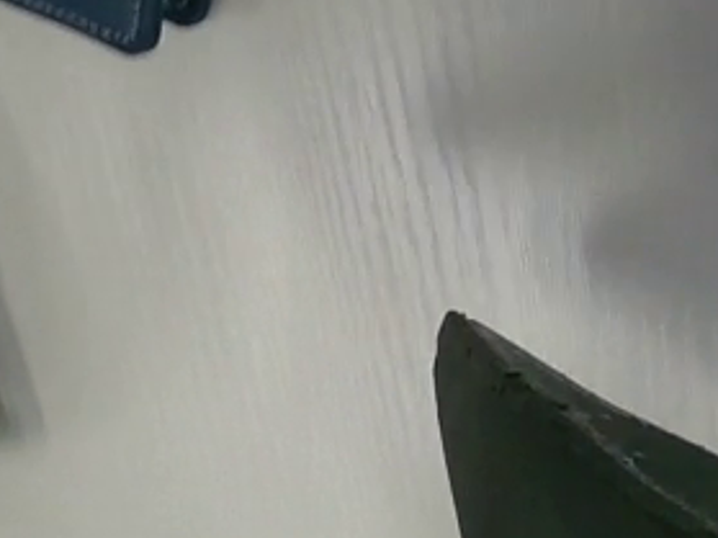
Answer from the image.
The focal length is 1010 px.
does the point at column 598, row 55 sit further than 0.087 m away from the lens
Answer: Yes.
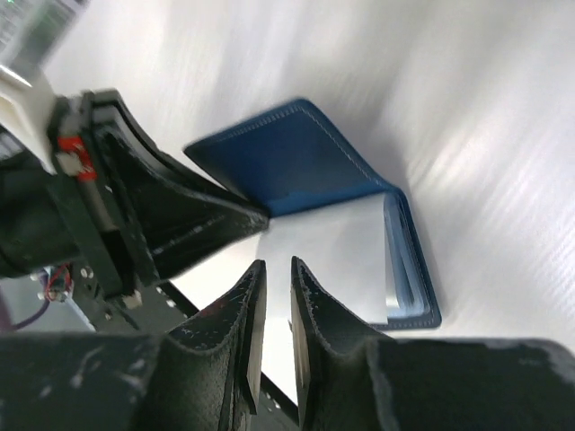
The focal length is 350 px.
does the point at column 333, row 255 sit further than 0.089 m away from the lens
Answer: Yes.
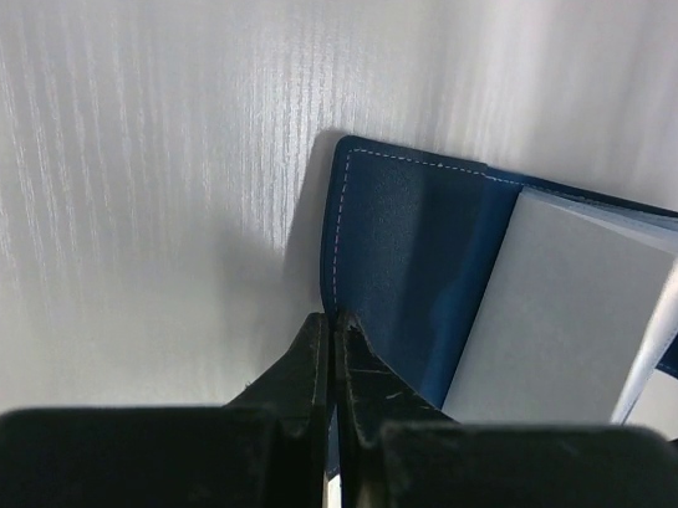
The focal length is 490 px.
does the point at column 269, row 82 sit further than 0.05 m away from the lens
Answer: Yes.
